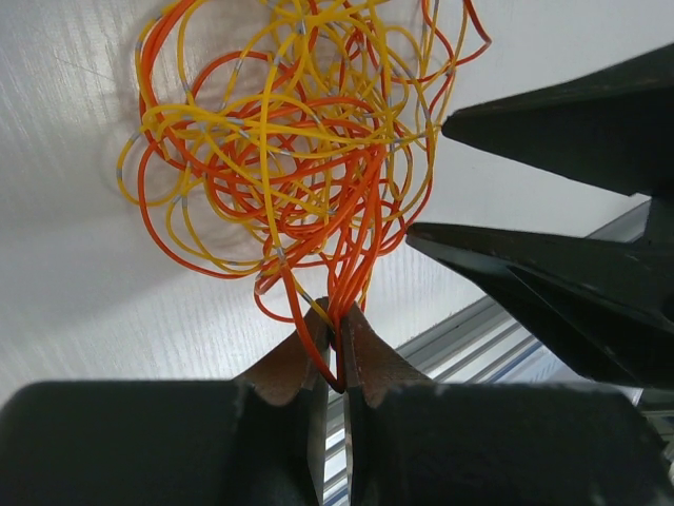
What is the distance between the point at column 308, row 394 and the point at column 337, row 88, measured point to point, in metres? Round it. Roughly 0.12 m
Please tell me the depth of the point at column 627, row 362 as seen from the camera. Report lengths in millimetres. Roughly 112 mm
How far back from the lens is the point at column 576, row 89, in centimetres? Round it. Roughly 12 cm
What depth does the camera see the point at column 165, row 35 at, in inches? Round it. Roughly 5 in
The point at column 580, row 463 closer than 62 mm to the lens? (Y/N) Y
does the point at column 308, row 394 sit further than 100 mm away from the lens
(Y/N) N
